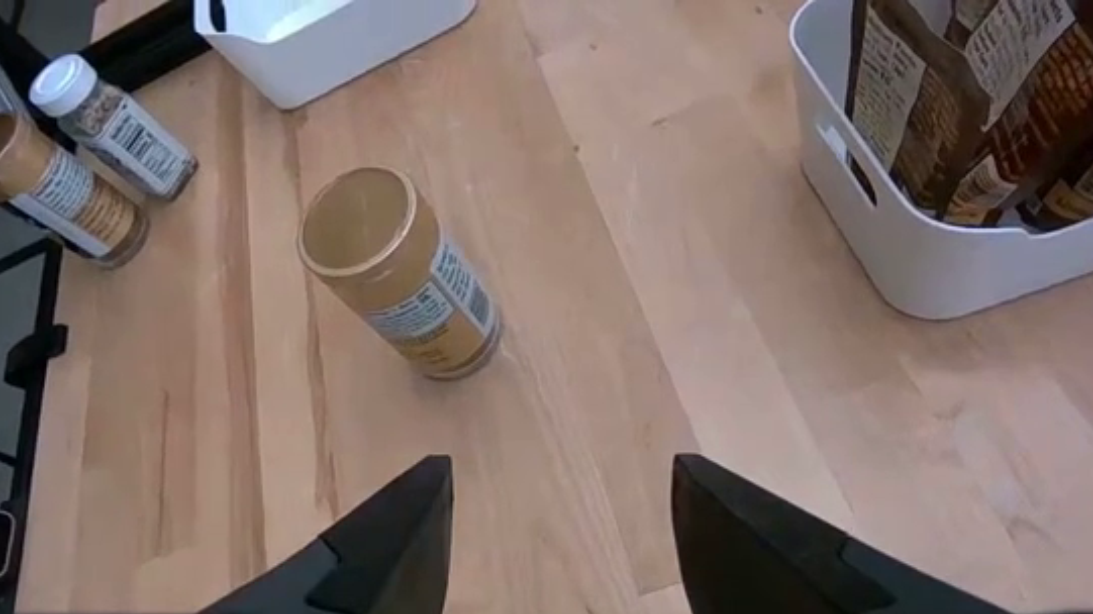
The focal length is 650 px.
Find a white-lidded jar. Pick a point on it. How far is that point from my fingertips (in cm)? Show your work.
Where the fingertips would meet: at (563, 478), depth ≈ 10.9 cm
White-lidded jar: at (100, 114), depth ≈ 45.1 cm
Ahead = object depth − fingertip depth = 45.1 − 10.9 = 34.2 cm
Right of the fingertips ≈ -29.0 cm
Down from the fingertips ≈ -19.5 cm
Total distance = √(ahead² + right² + down²) = √(34.2² + (-29.0)² + (-19.5)²) = 48.9 cm
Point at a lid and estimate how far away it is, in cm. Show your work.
Pixel: (67, 77)
Edge pixels: (39, 108), (85, 62)
Size in pixels = √((85 − 39)² + (108 − 62)²) = 65 px
Physical size ≈ 4.4 cm
Depth = focal length × physical size ÷ size in pixels = 650 × 4.4 ÷ 65 = 44.0 cm
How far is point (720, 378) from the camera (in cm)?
30.8
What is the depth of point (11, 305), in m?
2.105
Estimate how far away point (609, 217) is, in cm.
36.9
